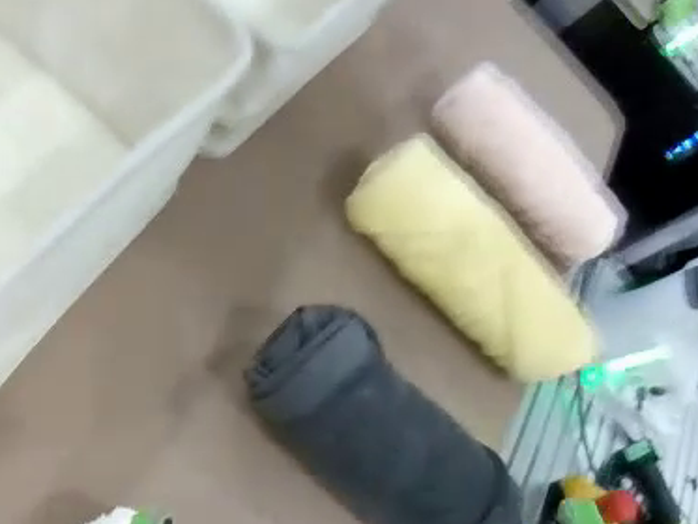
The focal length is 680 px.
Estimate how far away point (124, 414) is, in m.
0.372
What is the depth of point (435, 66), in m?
0.662
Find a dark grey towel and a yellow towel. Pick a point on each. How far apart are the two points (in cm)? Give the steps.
Dark grey towel: at (399, 461), depth ≈ 39.2 cm
Yellow towel: at (453, 242), depth ≈ 48.9 cm
Offset in the image plane ≈ 14.9 cm
Depth offset = 48.9 − 39.2 = 9.7 cm
Distance = √(offset in the image plane² + depth offset²) = √(14.9² + 9.7²) = 17.8 cm
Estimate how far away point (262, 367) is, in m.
0.386
